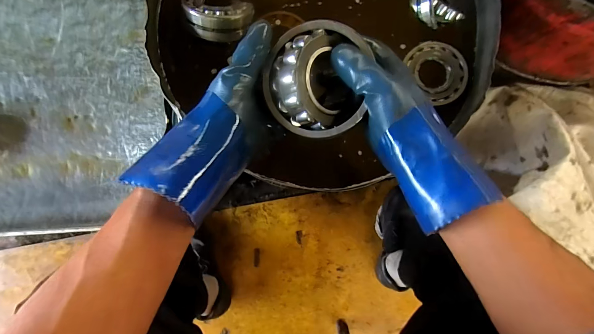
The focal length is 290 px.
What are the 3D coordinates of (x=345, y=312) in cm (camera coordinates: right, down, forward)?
(13.9, 41.3, 80.6)

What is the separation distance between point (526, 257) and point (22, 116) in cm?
100.0

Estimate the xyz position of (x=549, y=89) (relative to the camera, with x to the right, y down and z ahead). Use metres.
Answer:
(0.641, -0.197, 0.724)

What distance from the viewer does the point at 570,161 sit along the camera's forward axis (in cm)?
50.1

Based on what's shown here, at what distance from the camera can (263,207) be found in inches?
31.78

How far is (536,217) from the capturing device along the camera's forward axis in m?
0.51

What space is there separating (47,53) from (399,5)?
0.82m

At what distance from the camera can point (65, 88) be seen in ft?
2.30

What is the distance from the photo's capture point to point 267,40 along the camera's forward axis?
273 millimetres

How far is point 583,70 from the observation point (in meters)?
0.62

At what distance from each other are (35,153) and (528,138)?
1117mm

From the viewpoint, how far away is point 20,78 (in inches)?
27.32

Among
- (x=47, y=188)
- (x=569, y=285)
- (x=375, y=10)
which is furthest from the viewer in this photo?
(x=47, y=188)

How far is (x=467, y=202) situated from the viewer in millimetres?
228

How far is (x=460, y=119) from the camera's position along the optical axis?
484mm

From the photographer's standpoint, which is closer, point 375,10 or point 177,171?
point 177,171

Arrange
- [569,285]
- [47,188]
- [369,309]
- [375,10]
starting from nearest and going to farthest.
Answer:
[569,285]
[375,10]
[47,188]
[369,309]

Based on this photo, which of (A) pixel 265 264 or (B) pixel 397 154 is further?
(A) pixel 265 264

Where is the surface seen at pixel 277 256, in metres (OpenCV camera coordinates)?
(-0.055, 0.251, 0.805)

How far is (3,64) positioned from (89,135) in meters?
0.27

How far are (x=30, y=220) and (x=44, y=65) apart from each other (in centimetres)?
37.8

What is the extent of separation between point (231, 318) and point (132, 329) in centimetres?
61.7
